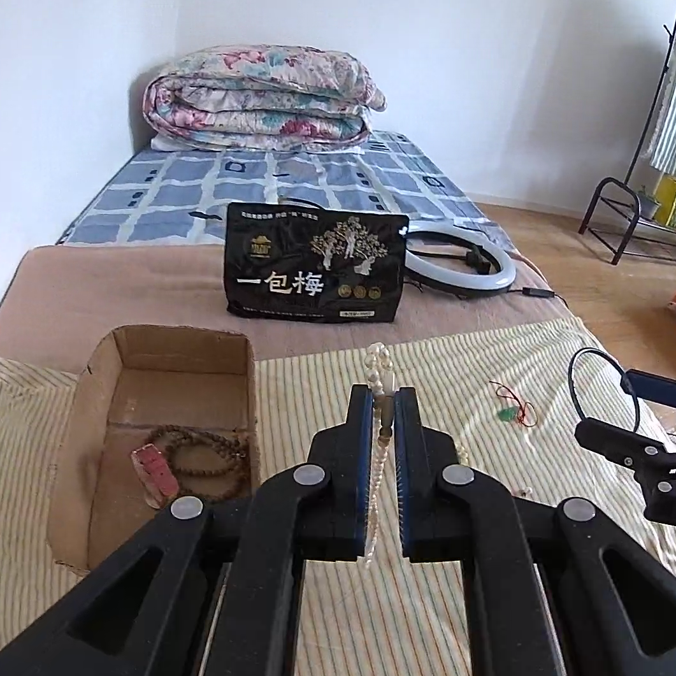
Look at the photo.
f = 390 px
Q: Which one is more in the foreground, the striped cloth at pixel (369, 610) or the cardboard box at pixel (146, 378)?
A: The striped cloth
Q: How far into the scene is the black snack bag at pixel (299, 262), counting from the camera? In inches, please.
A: 19.4 inches
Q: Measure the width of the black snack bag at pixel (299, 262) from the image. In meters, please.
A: 0.148 meters
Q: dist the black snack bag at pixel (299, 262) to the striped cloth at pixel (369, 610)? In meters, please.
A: 0.400 meters
